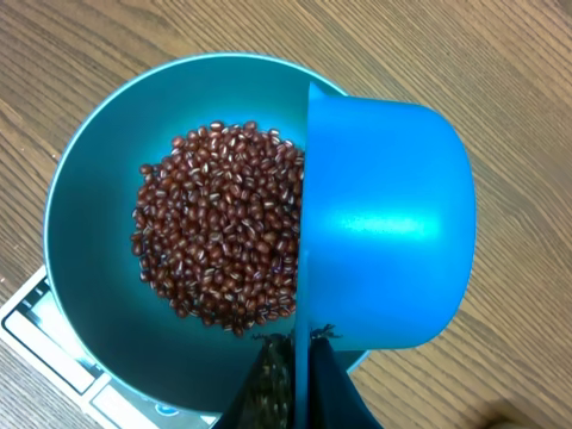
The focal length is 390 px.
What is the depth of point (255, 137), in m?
0.229
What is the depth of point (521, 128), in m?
0.317
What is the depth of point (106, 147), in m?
0.184
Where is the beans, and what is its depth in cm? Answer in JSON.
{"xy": [216, 240], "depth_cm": 21.5}
